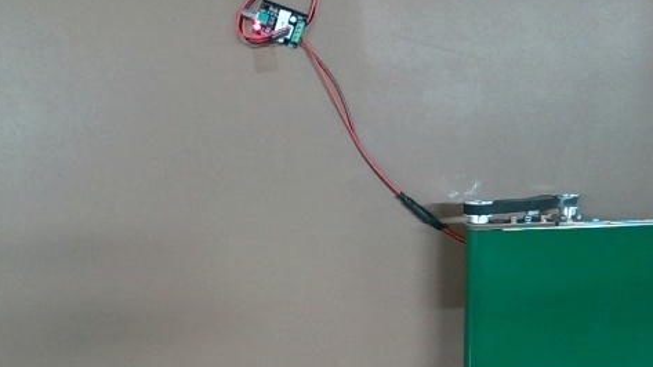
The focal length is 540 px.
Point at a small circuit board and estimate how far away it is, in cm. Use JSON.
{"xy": [274, 17], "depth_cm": 53.7}
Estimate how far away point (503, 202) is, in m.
0.515
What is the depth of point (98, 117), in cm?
56.7
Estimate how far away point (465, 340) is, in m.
0.530
